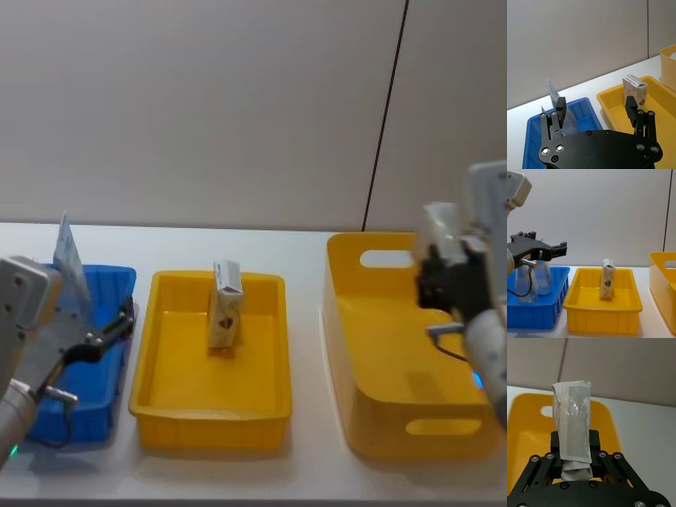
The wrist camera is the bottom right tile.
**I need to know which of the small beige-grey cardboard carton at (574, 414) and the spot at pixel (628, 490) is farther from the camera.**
the small beige-grey cardboard carton at (574, 414)

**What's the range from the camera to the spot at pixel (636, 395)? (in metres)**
about 0.695m

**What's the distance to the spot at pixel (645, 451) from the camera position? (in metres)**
about 0.573m

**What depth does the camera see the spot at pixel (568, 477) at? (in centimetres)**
about 15.0cm

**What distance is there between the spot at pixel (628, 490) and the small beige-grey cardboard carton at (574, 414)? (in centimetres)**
about 6.1cm

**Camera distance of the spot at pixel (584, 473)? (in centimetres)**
about 15.3cm

